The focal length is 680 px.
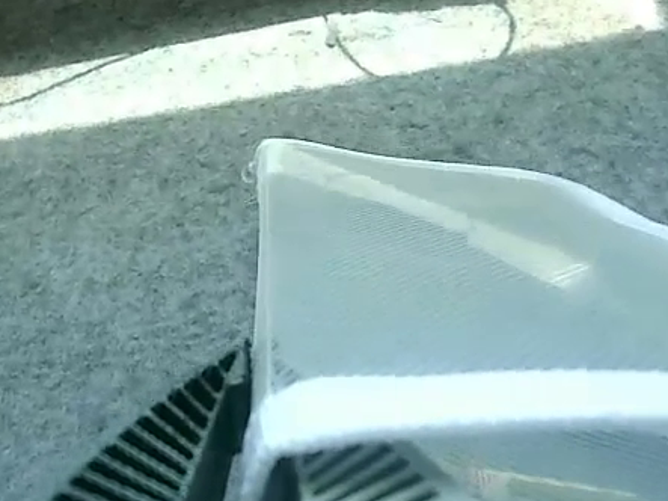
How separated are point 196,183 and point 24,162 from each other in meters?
0.094

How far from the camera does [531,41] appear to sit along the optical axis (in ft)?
1.235

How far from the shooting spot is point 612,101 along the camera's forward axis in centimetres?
34.5

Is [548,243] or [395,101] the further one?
[395,101]

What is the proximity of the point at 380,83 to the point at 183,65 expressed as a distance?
112 millimetres

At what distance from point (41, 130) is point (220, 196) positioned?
0.115 m

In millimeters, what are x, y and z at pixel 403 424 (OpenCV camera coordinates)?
(10, 26, 105)

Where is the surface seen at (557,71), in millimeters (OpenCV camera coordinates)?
(113, -91, 361)

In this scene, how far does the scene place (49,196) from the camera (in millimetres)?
322

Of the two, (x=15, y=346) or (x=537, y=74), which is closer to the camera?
(x=15, y=346)

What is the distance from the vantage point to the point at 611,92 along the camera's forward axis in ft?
1.147

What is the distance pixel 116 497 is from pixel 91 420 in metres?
0.177

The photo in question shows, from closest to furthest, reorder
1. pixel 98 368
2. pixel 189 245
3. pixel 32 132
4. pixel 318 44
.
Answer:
1. pixel 98 368
2. pixel 189 245
3. pixel 32 132
4. pixel 318 44

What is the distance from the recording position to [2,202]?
1.056ft

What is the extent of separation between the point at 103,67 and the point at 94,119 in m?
0.045

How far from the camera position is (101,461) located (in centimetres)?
9.5

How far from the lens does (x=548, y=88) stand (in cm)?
35.3

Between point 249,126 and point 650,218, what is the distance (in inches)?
7.43

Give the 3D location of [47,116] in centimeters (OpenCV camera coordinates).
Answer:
(-15.5, -7.2, 35.9)

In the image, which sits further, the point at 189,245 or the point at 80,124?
the point at 80,124

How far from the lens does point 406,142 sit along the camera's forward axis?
33.5cm

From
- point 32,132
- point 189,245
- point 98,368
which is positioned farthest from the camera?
point 32,132

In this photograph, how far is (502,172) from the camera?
307 mm
